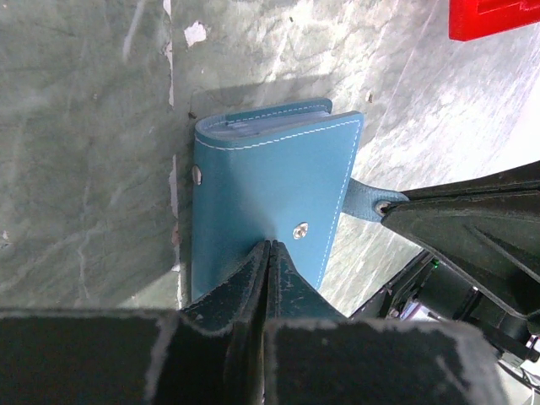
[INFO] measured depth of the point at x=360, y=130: 15.2 centimetres
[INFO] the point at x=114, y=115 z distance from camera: 10.0 centimetres
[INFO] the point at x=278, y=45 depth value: 13.0 centimetres
